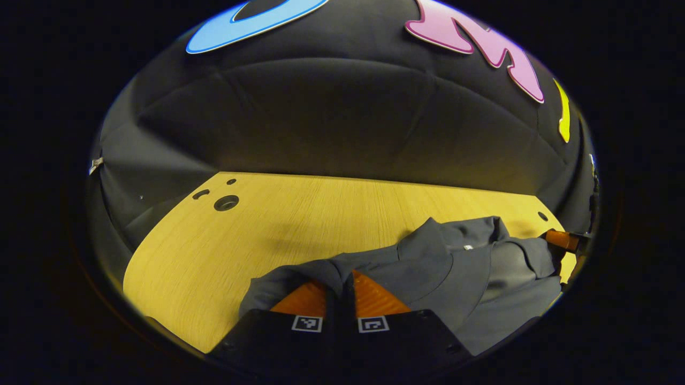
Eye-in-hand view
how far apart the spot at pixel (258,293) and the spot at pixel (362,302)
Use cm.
My estimate is 9.4 cm.
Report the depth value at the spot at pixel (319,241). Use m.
Approximately 0.213 m.
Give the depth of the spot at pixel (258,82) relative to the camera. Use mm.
I'd estimate 188 mm.
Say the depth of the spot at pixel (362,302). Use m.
Around 0.090 m.
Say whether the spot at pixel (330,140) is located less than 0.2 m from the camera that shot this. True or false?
false
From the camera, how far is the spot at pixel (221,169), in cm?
I'd estimate 36.0 cm.
